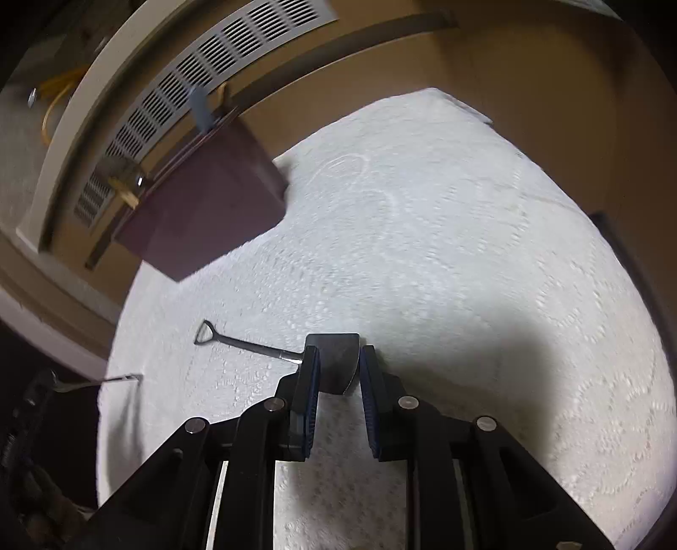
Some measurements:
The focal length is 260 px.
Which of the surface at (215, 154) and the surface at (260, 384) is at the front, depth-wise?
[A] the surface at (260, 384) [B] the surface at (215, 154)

A

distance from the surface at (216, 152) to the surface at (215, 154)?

2 millimetres

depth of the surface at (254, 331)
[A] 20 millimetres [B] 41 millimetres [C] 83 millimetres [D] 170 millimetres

D

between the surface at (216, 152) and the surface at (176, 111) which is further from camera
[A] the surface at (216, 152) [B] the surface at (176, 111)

B

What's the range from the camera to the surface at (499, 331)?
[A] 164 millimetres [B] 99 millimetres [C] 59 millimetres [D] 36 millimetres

B

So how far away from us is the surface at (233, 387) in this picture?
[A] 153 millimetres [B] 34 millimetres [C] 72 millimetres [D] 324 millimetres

A

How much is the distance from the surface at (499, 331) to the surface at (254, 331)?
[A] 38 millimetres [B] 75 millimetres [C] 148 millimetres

C

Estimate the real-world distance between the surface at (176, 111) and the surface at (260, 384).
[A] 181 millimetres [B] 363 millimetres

B

